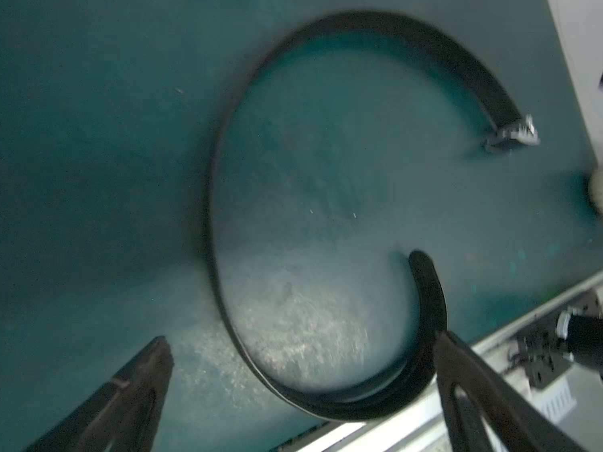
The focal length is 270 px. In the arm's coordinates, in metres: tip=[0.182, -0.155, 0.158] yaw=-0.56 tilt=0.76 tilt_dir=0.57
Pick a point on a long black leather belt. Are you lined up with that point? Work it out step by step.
Long black leather belt: at (378, 397)
Where the gripper would land if it went straight down: (230, 305)
Gap right in the image ≈ 0.144 m
Gap up in the image ≈ -0.087 m
Image right, in the arm's axes = (cos(yaw), sin(yaw)) = (cos(-0.56), sin(-0.56)) = (0.847, -0.531)
Image up, in the arm's axes = (-sin(yaw), cos(yaw)) = (0.531, 0.847)
Move = gap right × image right + gap up × image up = 0.144 × (0.847, -0.531) + (-0.087) × (0.531, 0.847) = (0.076, -0.150) m
Target = tip + move = (0.182, -0.155) + (0.076, -0.150) = (0.258, -0.305) m
Length of the move = √(0.076² + (-0.150)²) = 0.168 m
Lined up (within 0.02 m)? 0.168 ≥ 0.02, so no
